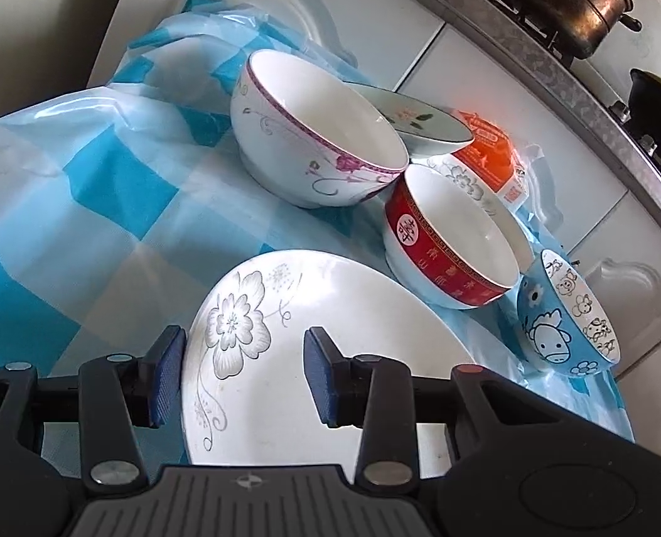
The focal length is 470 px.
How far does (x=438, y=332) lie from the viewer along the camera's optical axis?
0.204m

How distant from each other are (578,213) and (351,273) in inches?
21.21

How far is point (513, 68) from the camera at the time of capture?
50.3 centimetres

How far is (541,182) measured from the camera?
585 mm

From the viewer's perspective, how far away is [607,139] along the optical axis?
52.7 cm

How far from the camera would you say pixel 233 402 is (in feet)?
0.486

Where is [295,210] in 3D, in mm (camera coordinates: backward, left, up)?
(-249, 18, 31)

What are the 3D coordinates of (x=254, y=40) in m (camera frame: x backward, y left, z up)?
(-0.391, 0.066, 0.211)

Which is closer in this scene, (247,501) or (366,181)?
(247,501)

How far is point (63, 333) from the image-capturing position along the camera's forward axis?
0.134 meters

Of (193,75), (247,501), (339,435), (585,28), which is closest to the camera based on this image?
(247,501)

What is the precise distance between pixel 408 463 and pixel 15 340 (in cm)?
12.3

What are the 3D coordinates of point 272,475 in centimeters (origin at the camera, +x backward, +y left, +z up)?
(-6.4, 0.8, -3.1)

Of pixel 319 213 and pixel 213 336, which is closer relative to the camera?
pixel 213 336

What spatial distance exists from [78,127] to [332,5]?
41.5 cm

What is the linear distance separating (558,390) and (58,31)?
0.778m

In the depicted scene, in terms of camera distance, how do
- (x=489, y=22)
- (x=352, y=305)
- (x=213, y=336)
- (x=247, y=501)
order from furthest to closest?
(x=489, y=22) > (x=352, y=305) > (x=213, y=336) > (x=247, y=501)

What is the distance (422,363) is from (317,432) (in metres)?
0.060

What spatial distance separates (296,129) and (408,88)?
378 millimetres

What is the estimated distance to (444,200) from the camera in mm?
303

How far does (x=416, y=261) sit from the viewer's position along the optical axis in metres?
0.246

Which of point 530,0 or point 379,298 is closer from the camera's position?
point 379,298

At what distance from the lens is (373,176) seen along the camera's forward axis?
0.799 feet
